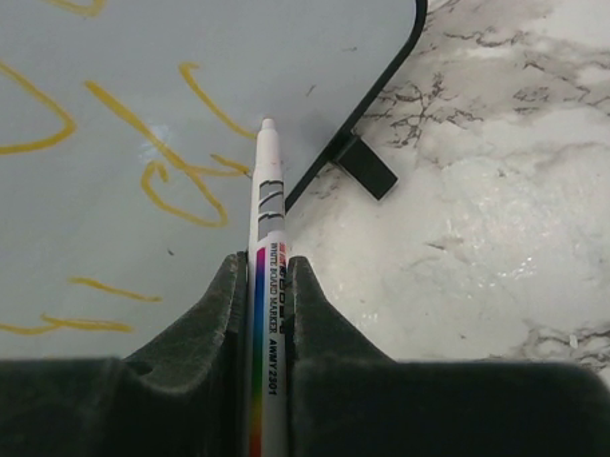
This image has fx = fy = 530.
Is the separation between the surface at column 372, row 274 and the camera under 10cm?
No
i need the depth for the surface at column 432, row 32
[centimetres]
23
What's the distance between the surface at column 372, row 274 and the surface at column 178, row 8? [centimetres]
13
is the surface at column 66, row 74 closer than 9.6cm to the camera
No
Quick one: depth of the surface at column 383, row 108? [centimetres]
24
